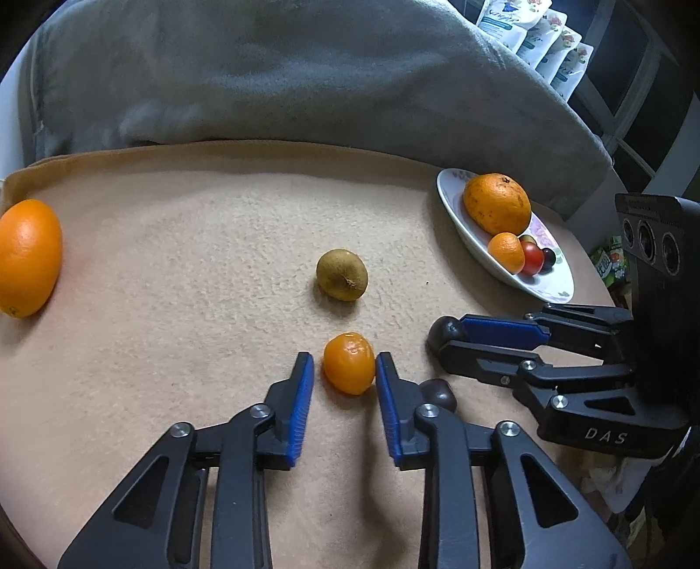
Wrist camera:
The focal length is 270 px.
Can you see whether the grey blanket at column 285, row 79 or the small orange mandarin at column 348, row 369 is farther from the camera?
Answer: the grey blanket
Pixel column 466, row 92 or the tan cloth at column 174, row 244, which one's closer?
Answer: the tan cloth at column 174, row 244
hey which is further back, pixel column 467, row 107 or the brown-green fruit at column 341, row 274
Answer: pixel column 467, row 107
